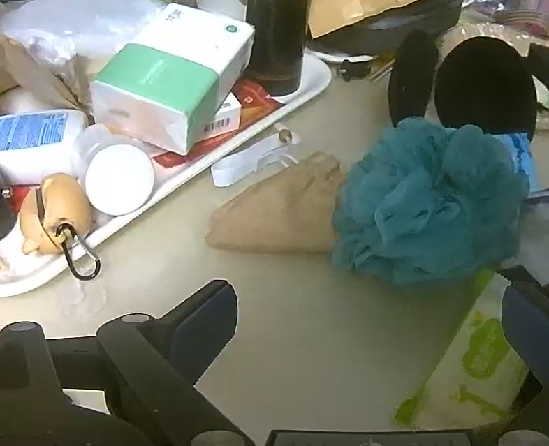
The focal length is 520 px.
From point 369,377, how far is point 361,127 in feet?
0.896

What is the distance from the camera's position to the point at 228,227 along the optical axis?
0.382 metres

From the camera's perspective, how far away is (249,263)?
1.232 feet

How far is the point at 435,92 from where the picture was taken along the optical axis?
1.682ft

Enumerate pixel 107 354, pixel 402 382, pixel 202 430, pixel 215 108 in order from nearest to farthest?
pixel 202 430 → pixel 107 354 → pixel 402 382 → pixel 215 108

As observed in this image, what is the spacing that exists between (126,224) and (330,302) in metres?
0.164

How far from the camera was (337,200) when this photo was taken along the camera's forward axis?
1.285 ft

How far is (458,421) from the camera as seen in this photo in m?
0.276

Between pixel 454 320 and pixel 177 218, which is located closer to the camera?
pixel 454 320

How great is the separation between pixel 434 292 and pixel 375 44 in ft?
1.063

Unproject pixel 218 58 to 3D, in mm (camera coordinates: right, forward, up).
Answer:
(-49, 415, 135)

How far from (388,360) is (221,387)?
0.108 meters

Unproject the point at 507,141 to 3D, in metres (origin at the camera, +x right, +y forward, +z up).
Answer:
(0.208, 0.429, 0.072)

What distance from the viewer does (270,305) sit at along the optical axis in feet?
1.156

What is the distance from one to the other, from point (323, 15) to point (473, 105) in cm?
19.3

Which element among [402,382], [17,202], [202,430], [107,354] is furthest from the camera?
[17,202]

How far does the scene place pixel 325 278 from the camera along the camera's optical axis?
370mm

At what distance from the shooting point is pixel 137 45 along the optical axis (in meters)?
0.409

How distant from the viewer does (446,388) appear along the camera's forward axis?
287mm

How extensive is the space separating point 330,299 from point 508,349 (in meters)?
0.126

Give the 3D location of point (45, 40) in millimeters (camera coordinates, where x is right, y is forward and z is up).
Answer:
(-222, 434, 163)

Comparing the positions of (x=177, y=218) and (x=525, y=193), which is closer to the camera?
(x=525, y=193)
